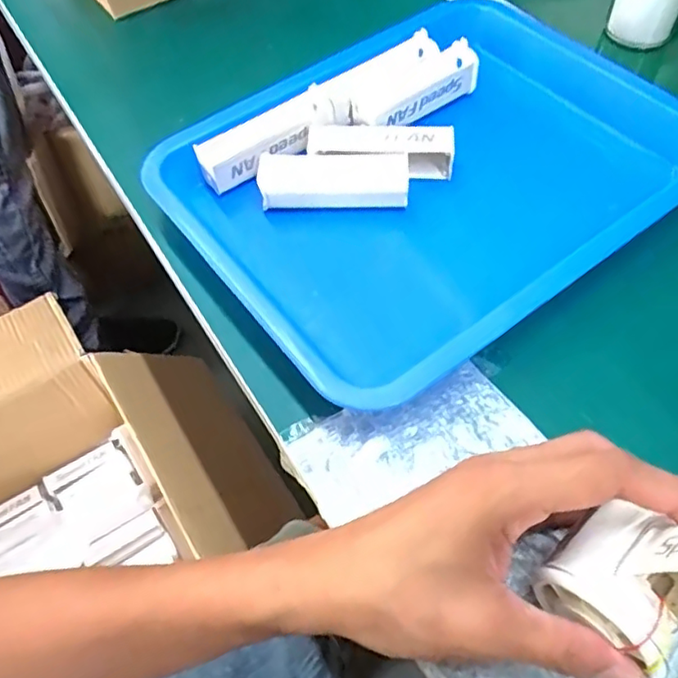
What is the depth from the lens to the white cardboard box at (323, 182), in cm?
41.8
